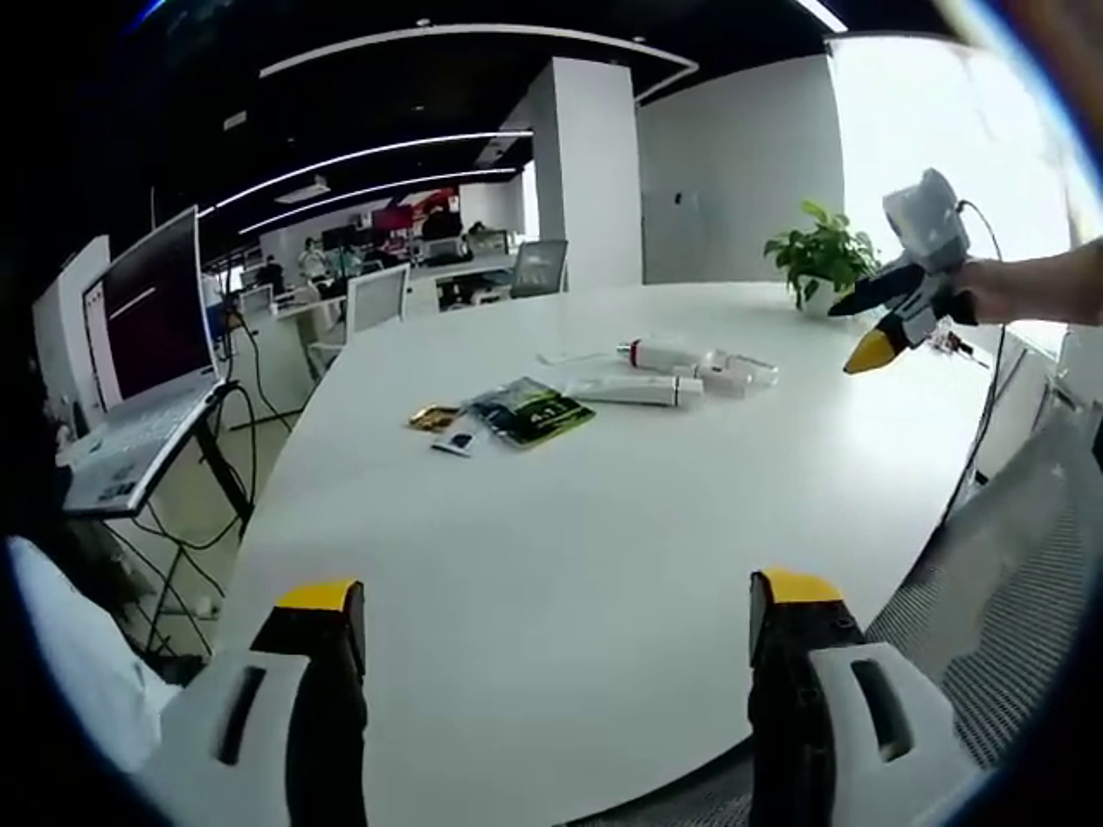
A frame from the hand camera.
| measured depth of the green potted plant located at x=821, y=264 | 0.757 m. |
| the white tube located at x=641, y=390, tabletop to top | 0.029 m. |
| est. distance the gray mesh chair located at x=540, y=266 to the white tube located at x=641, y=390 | 1.963 m. |
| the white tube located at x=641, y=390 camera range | 0.462 m. |
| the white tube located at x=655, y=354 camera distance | 0.548 m. |
